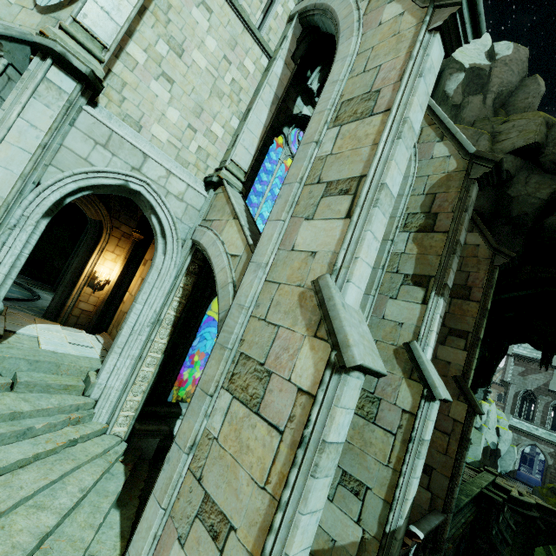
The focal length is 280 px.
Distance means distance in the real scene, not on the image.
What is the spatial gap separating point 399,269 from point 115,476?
8643 millimetres

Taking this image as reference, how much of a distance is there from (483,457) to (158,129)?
1867 inches

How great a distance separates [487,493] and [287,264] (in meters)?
20.7

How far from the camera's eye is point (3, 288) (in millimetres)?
5574

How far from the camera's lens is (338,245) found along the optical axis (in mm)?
4305

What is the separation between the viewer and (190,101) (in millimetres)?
7770

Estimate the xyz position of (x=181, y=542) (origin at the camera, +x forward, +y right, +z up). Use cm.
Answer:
(404, -141, -384)

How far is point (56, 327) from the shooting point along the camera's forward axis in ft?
33.1

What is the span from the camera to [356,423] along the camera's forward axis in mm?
7152

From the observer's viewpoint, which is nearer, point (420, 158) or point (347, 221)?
point (347, 221)

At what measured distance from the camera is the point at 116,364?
7.02 m

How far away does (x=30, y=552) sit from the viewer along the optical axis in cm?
386

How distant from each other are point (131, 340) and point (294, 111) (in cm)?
936

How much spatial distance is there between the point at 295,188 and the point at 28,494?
691 centimetres

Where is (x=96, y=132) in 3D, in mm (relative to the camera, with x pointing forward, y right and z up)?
(6098, -3973, 3192)

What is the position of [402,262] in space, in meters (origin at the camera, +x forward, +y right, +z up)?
(8.04, 3.61, 0.44)

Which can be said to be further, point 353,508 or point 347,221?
point 353,508

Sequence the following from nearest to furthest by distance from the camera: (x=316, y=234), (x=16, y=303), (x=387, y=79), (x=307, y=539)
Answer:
1. (x=307, y=539)
2. (x=316, y=234)
3. (x=387, y=79)
4. (x=16, y=303)

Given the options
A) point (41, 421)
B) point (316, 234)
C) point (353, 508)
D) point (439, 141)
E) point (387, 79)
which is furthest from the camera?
point (439, 141)

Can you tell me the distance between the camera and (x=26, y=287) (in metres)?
15.1

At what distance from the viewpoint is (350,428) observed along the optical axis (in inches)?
283

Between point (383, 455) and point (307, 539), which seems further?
point (383, 455)

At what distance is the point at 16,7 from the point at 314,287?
856 cm
